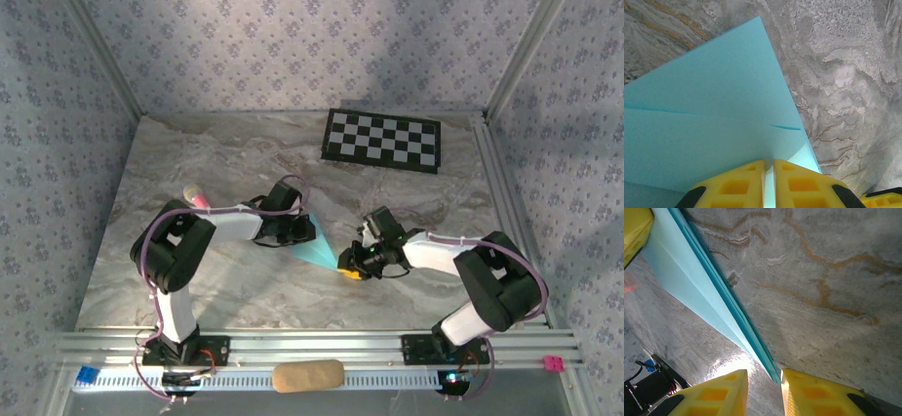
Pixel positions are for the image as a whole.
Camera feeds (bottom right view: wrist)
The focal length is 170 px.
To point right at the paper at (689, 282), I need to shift 0.052 metres left and 0.041 metres up.
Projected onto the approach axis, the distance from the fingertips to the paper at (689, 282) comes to 0.045 metres.
